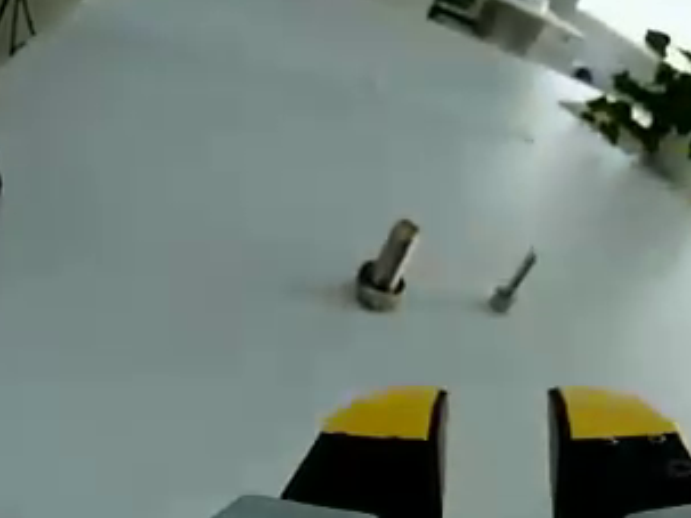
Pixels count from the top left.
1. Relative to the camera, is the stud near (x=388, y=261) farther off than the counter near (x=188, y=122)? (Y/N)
N
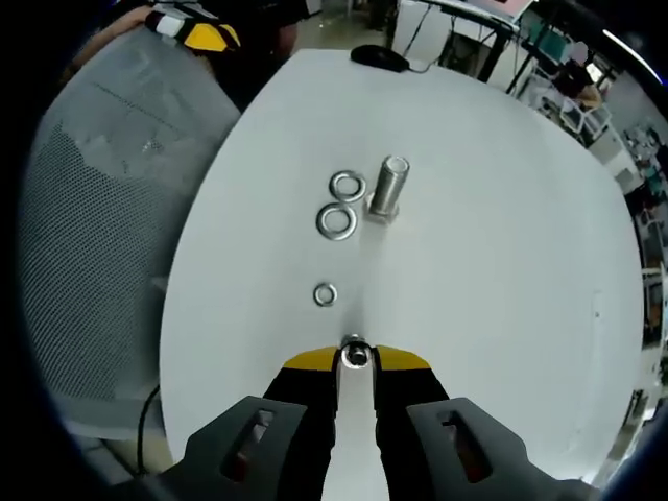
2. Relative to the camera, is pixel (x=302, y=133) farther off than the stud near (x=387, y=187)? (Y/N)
Y
